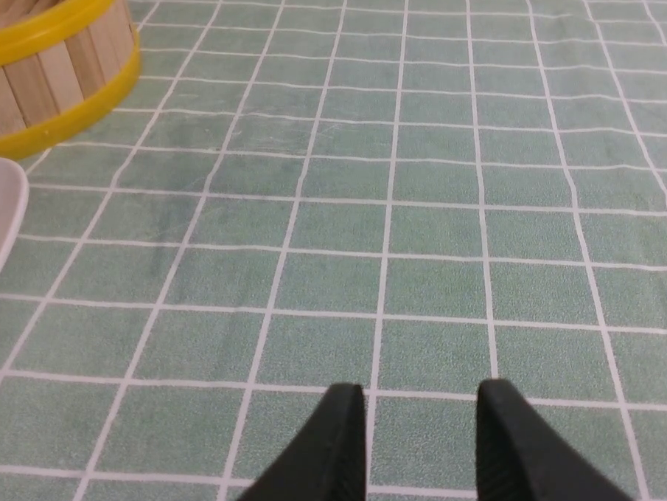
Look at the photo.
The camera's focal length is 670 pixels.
As far as I can tell, pixel 63,408 is 0.232 m from the camera.
In this image, the depth of pixel 304,243 is roughly 0.288 m.
The estimated depth of pixel 374,345 from the camera is 0.244 m.
Of pixel 617,54 and pixel 315,235, the more distant from the viewpoint is pixel 617,54.
The z-distance from the camera to pixel 422,260 is 0.278 m.
